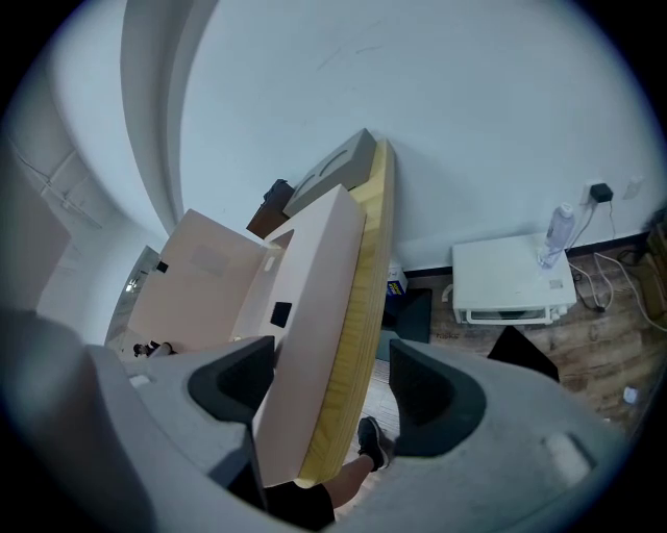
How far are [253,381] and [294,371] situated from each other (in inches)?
1.53

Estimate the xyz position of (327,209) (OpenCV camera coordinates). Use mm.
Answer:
(-4, -48, 135)

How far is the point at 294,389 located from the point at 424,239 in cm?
67.7

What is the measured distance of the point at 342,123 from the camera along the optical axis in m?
0.321

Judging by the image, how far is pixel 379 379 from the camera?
685 millimetres

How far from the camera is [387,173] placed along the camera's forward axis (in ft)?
0.812

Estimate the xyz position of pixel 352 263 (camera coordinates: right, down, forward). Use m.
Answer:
(0.023, 0.000, 0.174)

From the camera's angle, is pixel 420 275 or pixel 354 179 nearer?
pixel 354 179

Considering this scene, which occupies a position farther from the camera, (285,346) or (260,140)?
(260,140)

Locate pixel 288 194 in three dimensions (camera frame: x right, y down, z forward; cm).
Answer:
(-14.2, -22.6, 47.9)

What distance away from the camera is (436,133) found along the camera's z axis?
0.882 ft

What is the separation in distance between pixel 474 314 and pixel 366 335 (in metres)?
0.576

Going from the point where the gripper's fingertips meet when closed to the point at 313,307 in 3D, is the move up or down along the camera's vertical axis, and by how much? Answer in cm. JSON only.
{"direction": "up", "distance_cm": 2.1}

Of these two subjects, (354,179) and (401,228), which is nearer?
(354,179)

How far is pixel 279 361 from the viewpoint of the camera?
89mm

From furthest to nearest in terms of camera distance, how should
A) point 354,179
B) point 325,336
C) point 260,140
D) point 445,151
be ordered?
point 260,140
point 445,151
point 354,179
point 325,336

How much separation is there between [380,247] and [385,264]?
0.021 meters

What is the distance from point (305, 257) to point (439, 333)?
0.808 m

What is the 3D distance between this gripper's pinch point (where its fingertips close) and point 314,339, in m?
0.006

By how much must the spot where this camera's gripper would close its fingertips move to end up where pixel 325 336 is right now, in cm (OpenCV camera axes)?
(0.2, 1.2, 2.5)

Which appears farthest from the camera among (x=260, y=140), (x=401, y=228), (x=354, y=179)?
(x=401, y=228)

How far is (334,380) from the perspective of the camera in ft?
0.405

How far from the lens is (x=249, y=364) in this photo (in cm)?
6.0

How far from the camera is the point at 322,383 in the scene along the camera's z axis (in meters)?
0.119

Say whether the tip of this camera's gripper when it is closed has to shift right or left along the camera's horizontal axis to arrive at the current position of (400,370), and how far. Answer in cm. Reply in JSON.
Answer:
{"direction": "right", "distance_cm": 4.2}

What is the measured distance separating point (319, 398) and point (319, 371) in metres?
0.025

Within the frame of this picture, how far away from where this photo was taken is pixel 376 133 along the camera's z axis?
321mm
